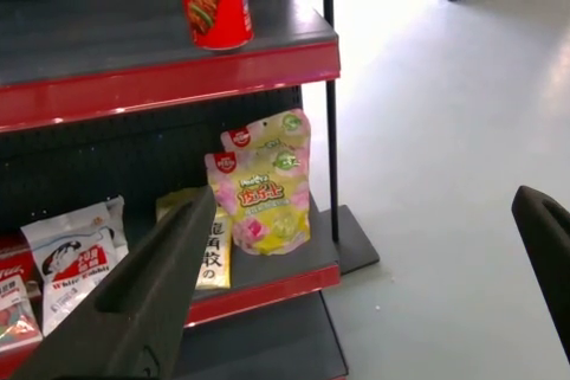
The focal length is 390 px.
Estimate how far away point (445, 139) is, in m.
2.000
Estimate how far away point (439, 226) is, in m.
1.562
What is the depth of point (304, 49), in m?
0.435
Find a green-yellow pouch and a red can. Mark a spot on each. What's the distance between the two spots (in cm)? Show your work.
Green-yellow pouch: pixel (265, 182), depth ≈ 68.0 cm
Red can: pixel (218, 18), depth ≈ 39.1 cm
Gap across the image ≈ 14.4 cm
Depth gap = 68.0 − 39.1 = 28.9 cm
Straight-line distance = √(gap across the image² + depth gap²) = √(14.4² + 28.9²) = 32.3 cm
